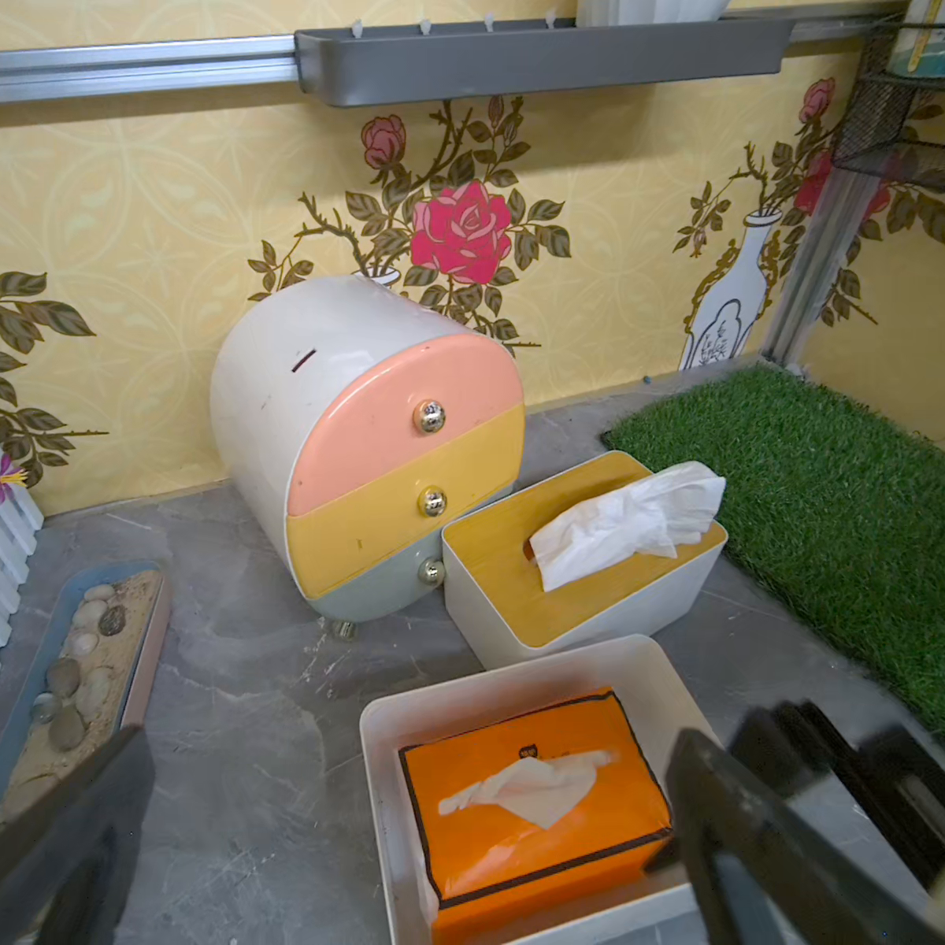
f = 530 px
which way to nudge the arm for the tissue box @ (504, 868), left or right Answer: Right
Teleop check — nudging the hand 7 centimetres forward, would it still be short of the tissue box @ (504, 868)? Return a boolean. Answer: True
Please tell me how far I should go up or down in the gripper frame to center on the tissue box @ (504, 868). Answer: 21.7 centimetres down
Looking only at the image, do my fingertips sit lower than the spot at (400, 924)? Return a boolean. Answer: False
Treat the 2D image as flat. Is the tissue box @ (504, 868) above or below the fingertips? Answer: Below
